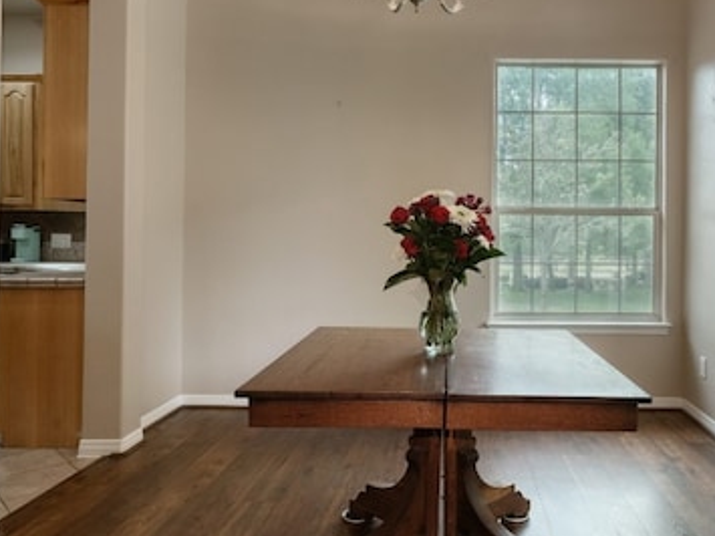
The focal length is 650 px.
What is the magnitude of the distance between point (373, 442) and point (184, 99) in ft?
8.13

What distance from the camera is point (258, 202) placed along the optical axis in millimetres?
4371

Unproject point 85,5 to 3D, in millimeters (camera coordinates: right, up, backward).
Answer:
(-1446, 1433, -3730)

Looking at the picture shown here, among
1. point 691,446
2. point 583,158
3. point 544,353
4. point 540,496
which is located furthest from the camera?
point 583,158

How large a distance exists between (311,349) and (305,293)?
6.28 ft

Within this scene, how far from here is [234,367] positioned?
4451 mm

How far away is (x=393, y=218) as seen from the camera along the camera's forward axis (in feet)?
7.36

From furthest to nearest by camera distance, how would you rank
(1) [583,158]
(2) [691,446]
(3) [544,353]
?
(1) [583,158]
(2) [691,446]
(3) [544,353]

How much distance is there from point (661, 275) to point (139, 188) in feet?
10.5

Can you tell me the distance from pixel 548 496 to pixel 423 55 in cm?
275

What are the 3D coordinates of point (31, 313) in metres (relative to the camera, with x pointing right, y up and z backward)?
(-1.62, -0.22, -3.66)

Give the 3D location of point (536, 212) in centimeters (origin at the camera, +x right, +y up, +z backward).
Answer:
(118, 36, -415)

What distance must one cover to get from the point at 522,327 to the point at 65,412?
102 inches

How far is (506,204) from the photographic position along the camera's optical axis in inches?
165

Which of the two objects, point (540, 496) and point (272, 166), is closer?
point (540, 496)

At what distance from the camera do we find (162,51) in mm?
4085

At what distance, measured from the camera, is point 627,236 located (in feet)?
13.4

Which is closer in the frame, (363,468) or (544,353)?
(544,353)

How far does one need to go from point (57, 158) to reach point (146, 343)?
113cm

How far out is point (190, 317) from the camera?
4.49 meters

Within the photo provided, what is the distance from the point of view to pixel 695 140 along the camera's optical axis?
12.3 feet

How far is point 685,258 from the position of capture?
3951 millimetres

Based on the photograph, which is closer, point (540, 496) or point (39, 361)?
point (540, 496)
